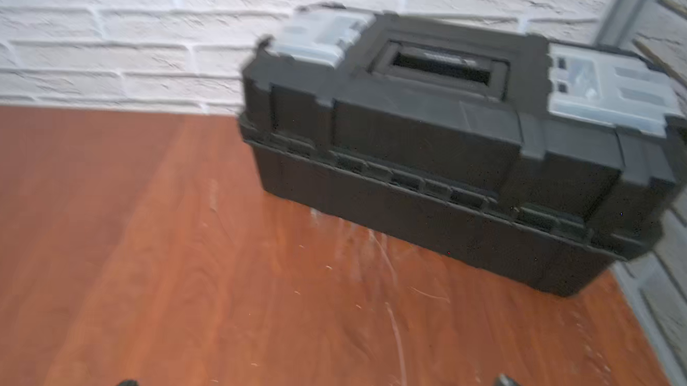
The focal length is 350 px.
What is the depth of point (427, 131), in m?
0.31
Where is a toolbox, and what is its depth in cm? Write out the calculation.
Position in the image: (455, 148)
Edge pixels: (254, 50), (674, 201)
Apparent size = sqrt((674 - 254)**2 + (201 - 50)**2) = 446 px
Actual size ~ 38.9 cm
Depth = focal length * actual size / apparent size = 350 * 38.9 / 446 = 30.5 cm
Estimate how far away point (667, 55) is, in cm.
38.6
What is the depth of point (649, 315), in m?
0.39
